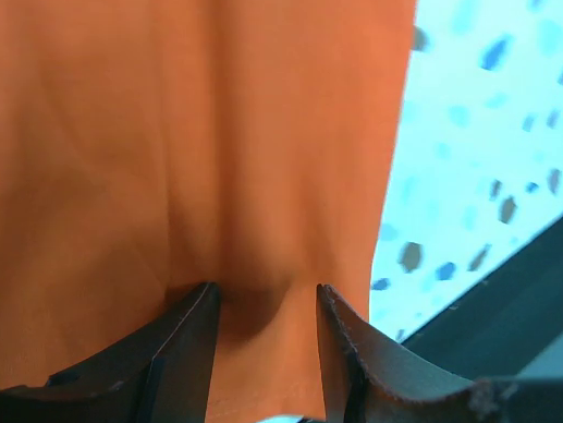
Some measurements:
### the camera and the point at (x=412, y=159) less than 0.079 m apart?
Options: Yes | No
No

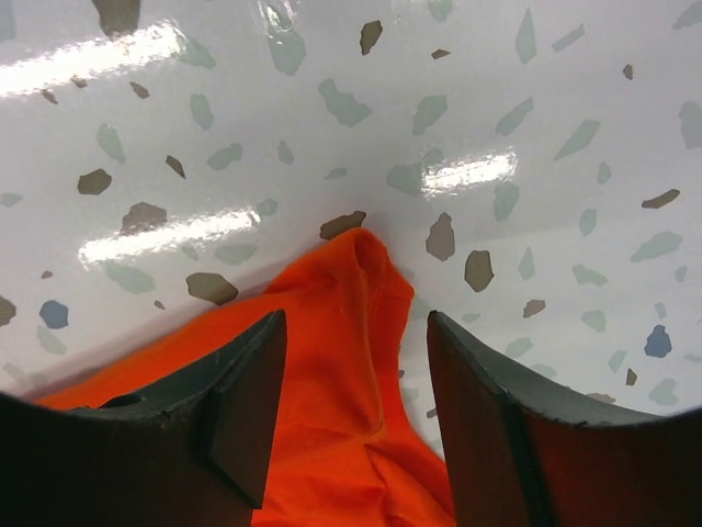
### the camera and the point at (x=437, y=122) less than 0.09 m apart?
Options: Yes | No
No

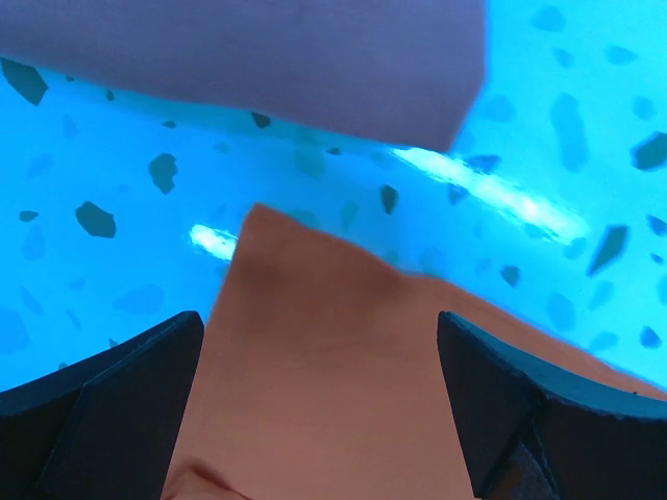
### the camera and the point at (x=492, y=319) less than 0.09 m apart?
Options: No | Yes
No

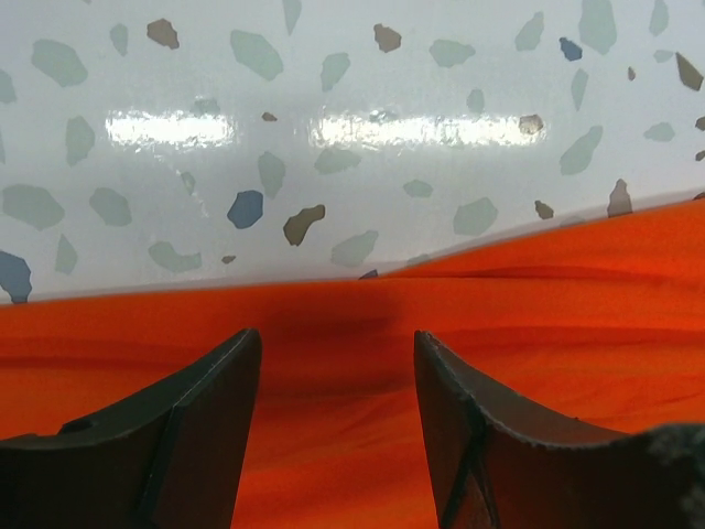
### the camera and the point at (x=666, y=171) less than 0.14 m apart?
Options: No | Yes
No

